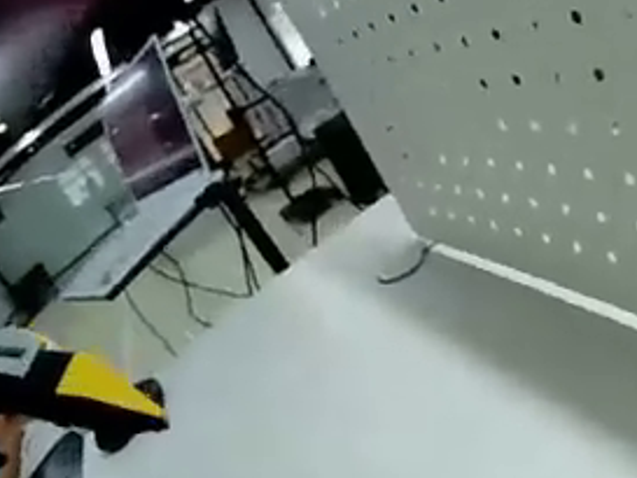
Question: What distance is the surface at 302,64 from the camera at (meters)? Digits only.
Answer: 6.439

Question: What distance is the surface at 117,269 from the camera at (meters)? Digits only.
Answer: 0.666

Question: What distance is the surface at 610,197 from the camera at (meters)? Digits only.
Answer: 0.208

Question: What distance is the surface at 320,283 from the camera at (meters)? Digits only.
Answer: 0.518

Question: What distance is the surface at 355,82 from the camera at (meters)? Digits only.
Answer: 0.370

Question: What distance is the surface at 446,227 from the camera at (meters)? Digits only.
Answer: 0.391

